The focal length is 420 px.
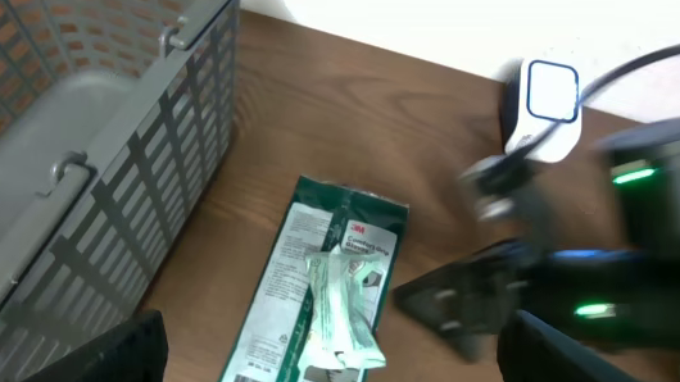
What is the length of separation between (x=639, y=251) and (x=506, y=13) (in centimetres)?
45.7

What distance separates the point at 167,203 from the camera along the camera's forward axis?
35.0cm

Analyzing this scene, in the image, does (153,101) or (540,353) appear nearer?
(540,353)

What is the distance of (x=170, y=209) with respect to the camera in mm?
365

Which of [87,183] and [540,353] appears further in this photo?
[87,183]

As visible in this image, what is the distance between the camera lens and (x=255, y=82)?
59.3 cm

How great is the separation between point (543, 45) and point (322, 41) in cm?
32.4

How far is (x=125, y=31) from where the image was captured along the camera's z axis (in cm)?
45.5

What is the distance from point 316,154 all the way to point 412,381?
0.291 m

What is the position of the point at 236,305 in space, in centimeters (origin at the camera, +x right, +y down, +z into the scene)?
(-11.0, 12.2, 44.1)

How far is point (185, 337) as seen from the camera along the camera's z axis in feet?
1.372

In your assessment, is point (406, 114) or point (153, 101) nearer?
point (153, 101)

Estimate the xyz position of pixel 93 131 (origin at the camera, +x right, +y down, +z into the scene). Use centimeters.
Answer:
(-29.9, -7.2, 49.3)

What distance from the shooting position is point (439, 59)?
65.9cm

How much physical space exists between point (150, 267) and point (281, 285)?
5.27 inches

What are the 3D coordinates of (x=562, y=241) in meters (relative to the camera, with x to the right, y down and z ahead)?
(0.283, 0.064, 0.536)

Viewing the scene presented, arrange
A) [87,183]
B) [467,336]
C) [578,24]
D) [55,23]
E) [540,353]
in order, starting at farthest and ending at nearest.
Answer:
[578,24], [55,23], [467,336], [87,183], [540,353]

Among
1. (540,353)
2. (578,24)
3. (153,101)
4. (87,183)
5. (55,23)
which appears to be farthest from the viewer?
(578,24)

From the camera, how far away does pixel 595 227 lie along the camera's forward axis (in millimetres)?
553

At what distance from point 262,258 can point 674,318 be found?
0.364m

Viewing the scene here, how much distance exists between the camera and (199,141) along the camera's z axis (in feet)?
1.213

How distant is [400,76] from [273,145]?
0.765 feet

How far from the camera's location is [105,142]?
203mm
